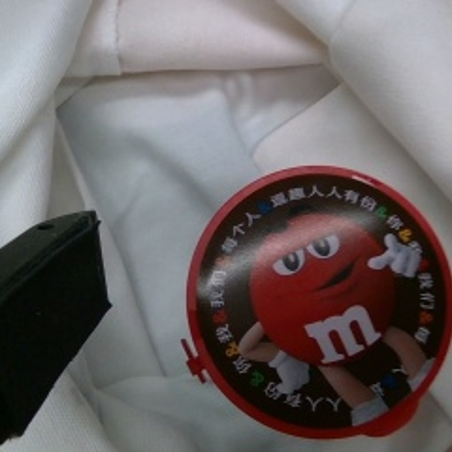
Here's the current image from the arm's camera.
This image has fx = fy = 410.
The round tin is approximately 6.3 cm in width.
